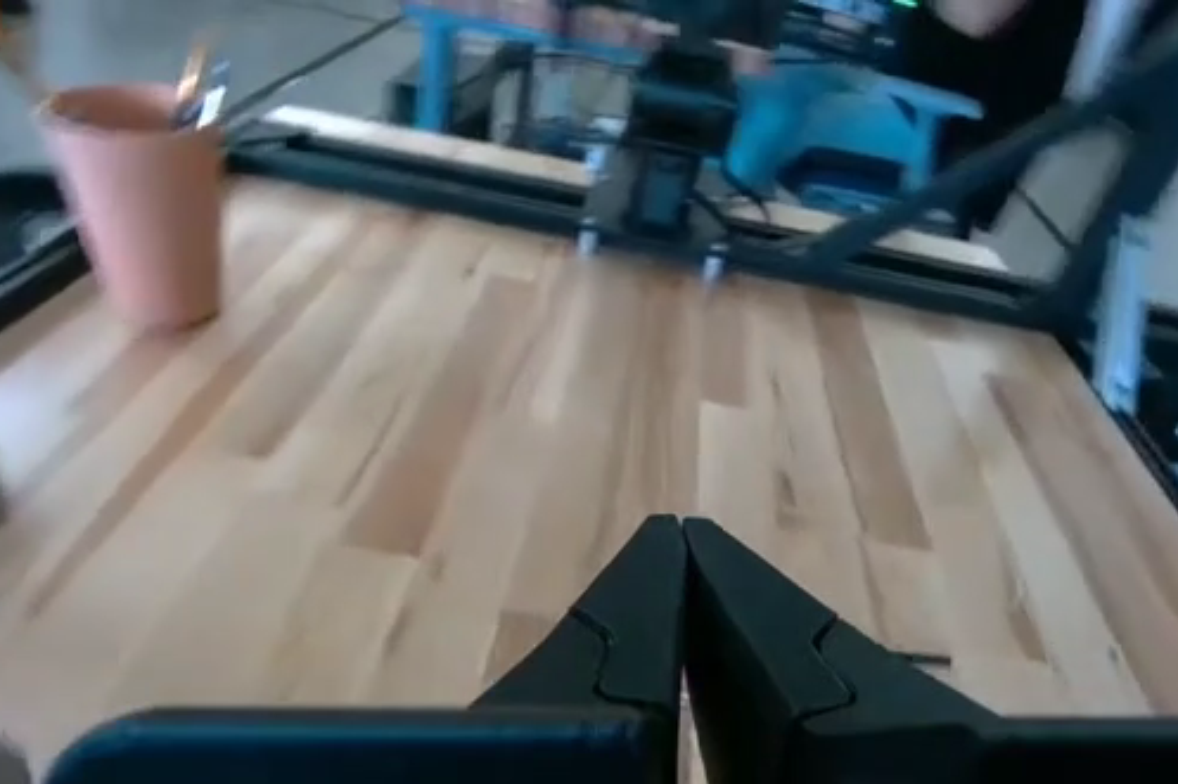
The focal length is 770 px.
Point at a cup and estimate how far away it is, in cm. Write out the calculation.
Position in the image: (138, 164)
Opposite edges: (80, 224), (221, 175)
Apparent size = √((221 - 80)² + (224 - 175)²) = 149 px
Real size ≈ 7.9 cm
Depth = focal length · real size / apparent size = 770 · 7.9 / 149 = 40.8 cm
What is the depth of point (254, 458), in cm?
39.3
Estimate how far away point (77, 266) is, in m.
0.488
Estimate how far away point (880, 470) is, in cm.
47.6
